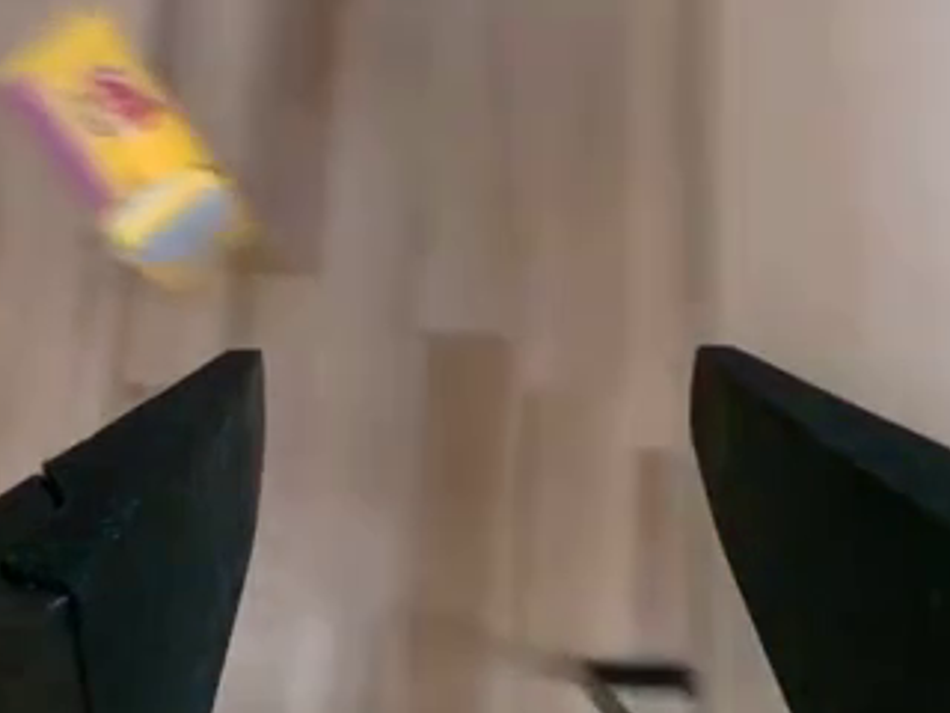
Q1. Which direction and how far sideways to align the fingertips with the yellow cereal box near (99, 111) in millimetres? Tell me briefly.
A1. Something like 102 millimeters to the left.

Q2. Measured only along the gripper's pointing direction, how far away from the fingertips is the yellow cereal box near (99, 111) in millimetres? Tell me briefly.
A2. 192 millimeters more.

